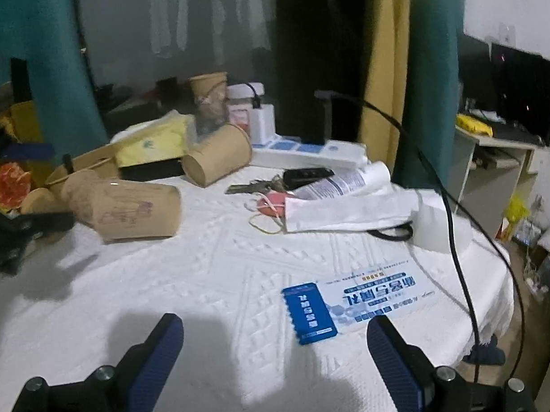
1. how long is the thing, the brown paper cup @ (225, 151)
102 millimeters.
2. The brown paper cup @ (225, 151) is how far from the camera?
357 millimeters.
